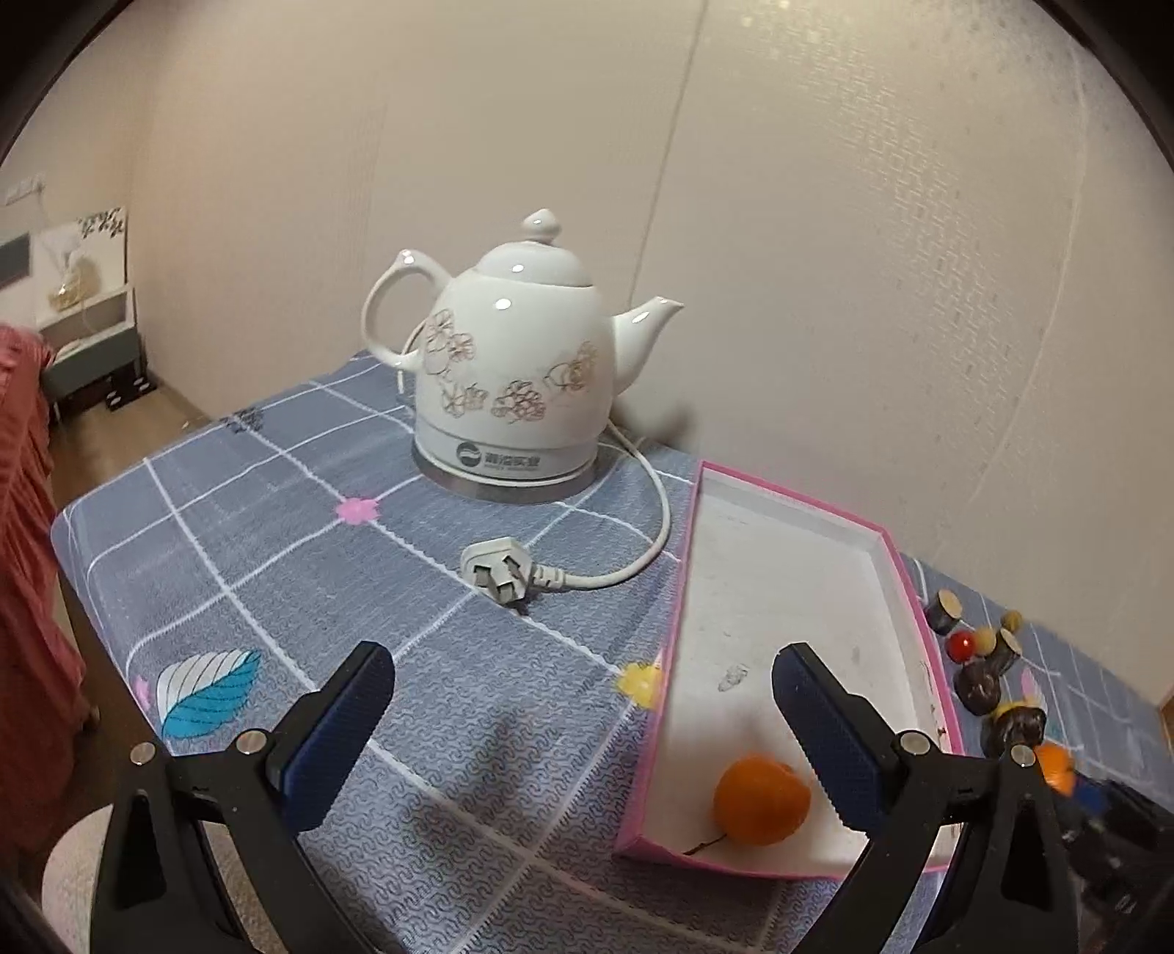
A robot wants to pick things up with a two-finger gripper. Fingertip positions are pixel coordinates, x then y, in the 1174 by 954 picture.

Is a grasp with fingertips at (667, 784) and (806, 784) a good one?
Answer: Yes

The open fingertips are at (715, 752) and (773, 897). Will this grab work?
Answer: No

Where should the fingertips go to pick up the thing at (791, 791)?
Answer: [[671, 791], [809, 829]]

